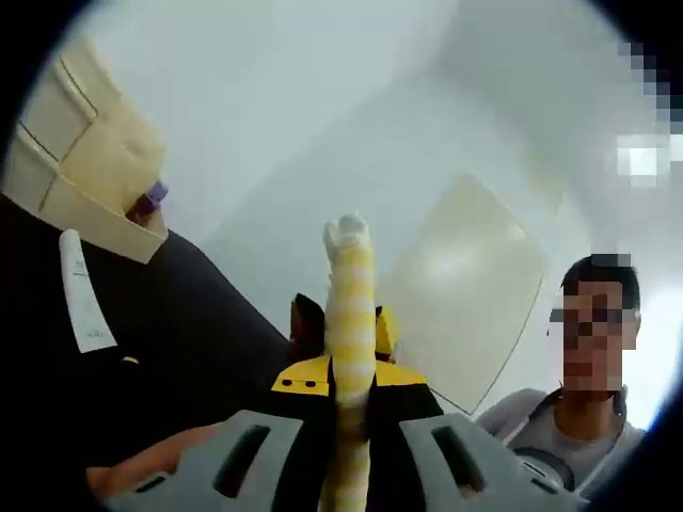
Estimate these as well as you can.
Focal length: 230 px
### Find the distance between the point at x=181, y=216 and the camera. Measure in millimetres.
675mm

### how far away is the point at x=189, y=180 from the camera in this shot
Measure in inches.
23.6in

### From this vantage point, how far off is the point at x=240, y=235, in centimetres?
80.1cm

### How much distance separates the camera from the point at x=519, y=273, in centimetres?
82.6cm

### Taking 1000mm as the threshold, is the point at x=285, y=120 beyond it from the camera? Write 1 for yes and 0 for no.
0

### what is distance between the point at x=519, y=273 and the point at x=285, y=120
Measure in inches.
48.7in

